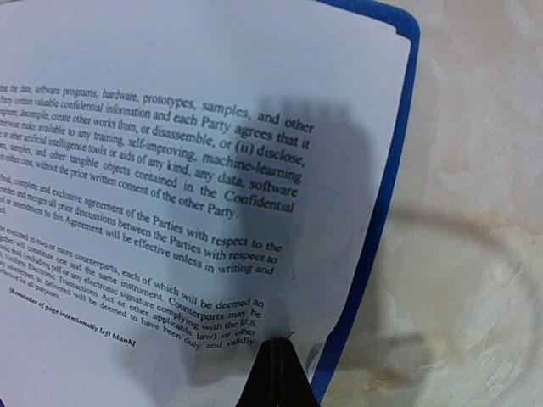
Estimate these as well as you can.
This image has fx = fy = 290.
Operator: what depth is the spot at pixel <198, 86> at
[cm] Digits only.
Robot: 7.5
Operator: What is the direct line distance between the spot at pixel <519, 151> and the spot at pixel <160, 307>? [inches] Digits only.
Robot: 5.7
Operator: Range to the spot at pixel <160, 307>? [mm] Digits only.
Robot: 89
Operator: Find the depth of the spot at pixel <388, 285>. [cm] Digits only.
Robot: 9.2
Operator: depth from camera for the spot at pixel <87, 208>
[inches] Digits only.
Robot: 3.3
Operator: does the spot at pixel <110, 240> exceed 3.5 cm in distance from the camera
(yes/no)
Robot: yes
